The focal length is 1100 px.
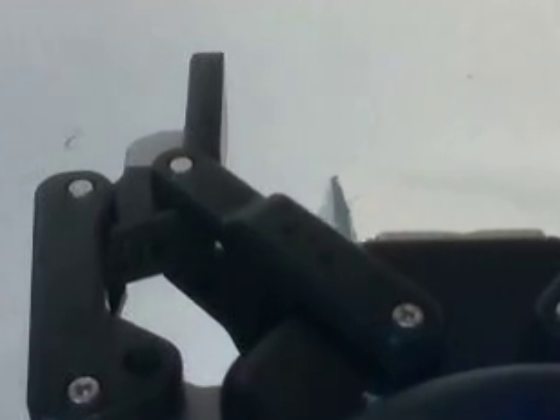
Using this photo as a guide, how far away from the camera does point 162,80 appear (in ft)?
1.973

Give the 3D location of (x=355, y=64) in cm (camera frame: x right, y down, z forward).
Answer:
(4.1, -7.9, 60.3)

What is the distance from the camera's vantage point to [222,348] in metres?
0.770

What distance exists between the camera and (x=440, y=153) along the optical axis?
655 millimetres

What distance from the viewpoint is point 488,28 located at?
593mm

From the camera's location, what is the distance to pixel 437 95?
62.3cm

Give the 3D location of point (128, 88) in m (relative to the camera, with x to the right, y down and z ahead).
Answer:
(-0.083, -0.066, 0.604)

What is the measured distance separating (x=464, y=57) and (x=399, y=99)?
0.043 m

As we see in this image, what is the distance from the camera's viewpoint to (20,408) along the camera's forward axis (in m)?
0.802

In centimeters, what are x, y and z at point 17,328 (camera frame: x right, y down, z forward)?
(-17.6, 7.9, 73.9)

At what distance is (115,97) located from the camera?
0.607m

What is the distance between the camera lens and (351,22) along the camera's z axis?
1.915ft

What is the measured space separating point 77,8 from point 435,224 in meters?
0.266

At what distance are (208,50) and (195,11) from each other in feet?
0.081

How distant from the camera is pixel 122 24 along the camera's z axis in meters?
0.574

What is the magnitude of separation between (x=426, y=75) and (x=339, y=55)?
52mm
